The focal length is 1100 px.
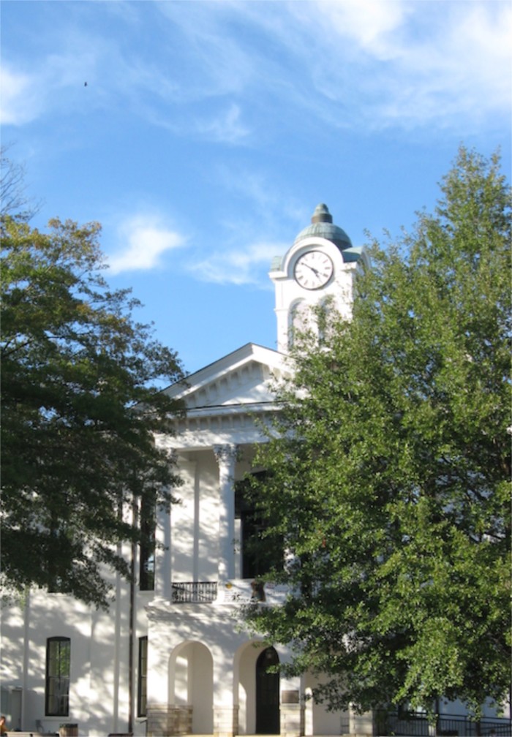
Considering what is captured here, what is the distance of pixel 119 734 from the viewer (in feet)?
108

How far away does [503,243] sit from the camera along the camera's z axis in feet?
72.2

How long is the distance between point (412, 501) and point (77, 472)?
778 centimetres

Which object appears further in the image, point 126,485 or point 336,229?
point 336,229

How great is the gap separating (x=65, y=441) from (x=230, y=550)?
424 inches

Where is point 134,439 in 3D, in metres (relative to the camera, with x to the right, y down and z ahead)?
(-2.80, 1.64, 25.25)

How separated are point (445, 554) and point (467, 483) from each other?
1647 millimetres

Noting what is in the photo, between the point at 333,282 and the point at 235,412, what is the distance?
14167 millimetres

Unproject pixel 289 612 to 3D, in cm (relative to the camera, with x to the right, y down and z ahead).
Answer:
(70, 512, 2309)

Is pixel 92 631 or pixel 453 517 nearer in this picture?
pixel 453 517

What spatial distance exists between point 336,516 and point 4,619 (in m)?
21.5

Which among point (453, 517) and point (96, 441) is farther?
point (96, 441)

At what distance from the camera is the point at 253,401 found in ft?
116

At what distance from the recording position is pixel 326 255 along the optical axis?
48062mm

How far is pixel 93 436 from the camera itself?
2514 centimetres

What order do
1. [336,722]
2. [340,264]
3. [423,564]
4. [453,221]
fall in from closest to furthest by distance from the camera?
[423,564] → [453,221] → [336,722] → [340,264]

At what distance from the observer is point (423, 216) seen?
23547 millimetres

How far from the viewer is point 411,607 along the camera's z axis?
64.9 feet

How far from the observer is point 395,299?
22406mm

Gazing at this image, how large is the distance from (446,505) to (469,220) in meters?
6.02

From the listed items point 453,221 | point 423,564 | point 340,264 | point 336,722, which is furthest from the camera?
point 340,264

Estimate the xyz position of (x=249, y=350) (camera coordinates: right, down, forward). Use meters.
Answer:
(-0.20, -0.58, 35.38)

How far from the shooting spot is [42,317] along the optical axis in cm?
2444
